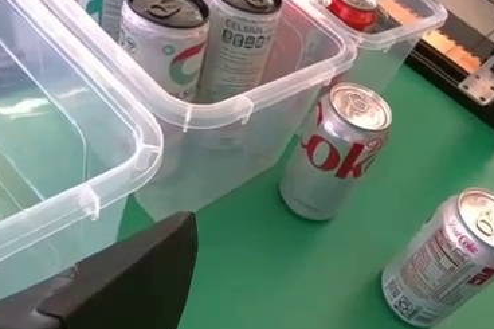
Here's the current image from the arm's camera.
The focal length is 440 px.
Input: how much further forward from the jaw tips to the silver-white can located at column 164, row 16
Options: 35.6 centimetres | 19.9 centimetres
Output: 19.9 centimetres
Input: The silver-white can located at column 164, row 16 on the left side of the tool?
Options: No | Yes
Output: Yes
Input: Point the gripper at the silver-white can located at column 164, row 16: going by the camera picture, up or down?
Options: up | down
Output: up
